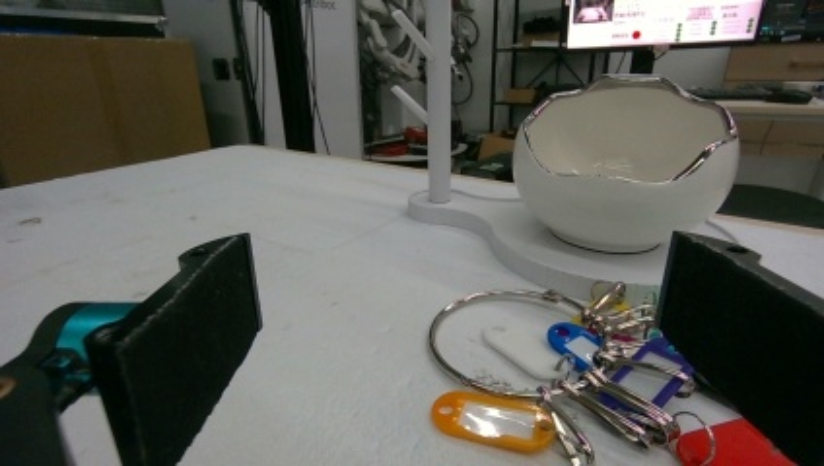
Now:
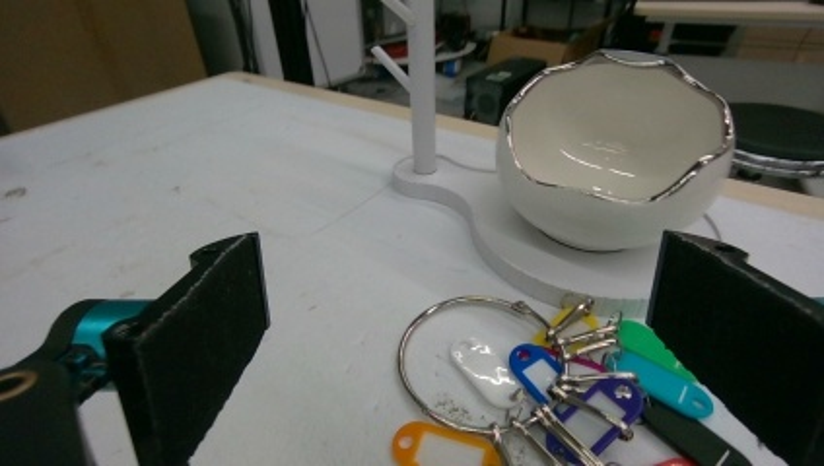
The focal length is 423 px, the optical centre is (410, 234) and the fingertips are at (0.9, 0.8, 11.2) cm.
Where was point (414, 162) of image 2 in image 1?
[430, 194]
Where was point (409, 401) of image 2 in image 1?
[445, 375]
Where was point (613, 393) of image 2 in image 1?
[665, 351]
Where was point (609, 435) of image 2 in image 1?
[668, 389]
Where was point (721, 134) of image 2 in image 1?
[725, 129]
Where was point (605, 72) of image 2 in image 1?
[608, 95]
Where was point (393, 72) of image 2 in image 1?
[411, 107]
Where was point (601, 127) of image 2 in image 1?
[608, 145]
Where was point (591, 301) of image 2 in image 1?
[623, 286]
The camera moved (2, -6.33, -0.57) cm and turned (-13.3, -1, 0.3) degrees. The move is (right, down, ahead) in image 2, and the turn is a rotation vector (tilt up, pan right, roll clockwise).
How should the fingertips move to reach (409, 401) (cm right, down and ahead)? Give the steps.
In image 1: (445, 375)
Lens distortion: small
Without the rotation = (445, 375) rotated by (13.3, 1, -0.3) degrees = (451, 272)
Disparity in y = 272 - 401 = -129 px
Pixels from centre = 272 - 234 = 38 px
Depth = (focal length * move down - pixels from centre * move ahead) / disparity = (423 * (-6.33) - 38 * (-0.57)) / (-129) = (-2677.59 - (-21.66)) / (-129) = -2655.93 / (-129) = 20.6 cm
Right of the camera = (x - centre x) * depth / focal length = (409 - 410) * 20.6 / 423 = 0.0 cm
Down from the camera = (y - centre y) * depth / focal length = (401 - 234) * 20.6 / 423 = 8.1 cm
From the fingertips = (right, down, depth) - fingertips = (0.0, 8.1, 20.6) - (0.9, 0.8, 11.2) = (-0.9, 7.3, 9.4) cm
Would the fingertips close on that exact spot? no
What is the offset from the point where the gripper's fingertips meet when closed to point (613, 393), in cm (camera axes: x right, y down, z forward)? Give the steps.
In image 1: (665, 351)
Lens distortion: small
Without the rotation = (665, 351) rotated by (13.3, 1, -0.3) degrees = (666, 249)
Disparity in y = 249 - 393 = -144 px
Pixels from centre = 249 - 234 = 15 px
Depth = (focal length * move down - pixels from centre * move ahead) / disparity = (423 * (-6.33) - 15 * (-0.57)) / (-144) = (-2677.59 - (-8.55)) / (-144) = -2669.04 / (-144) = 18.5 cm
Right of the camera = (x - centre x) * depth / focal length = (613 - 410) * 18.5 / 423 = 8.9 cm
Down from the camera = (y - centre y) * depth / focal length = (393 - 234) * 18.5 / 423 = 7.0 cm
From the fingertips = (right, down, depth) - fingertips = (8.9, 7.0, 18.5) - (0.9, 0.8, 11.2) = (8.0, 6.2, 7.3) cm
Would the fingertips close on that exact spot? no
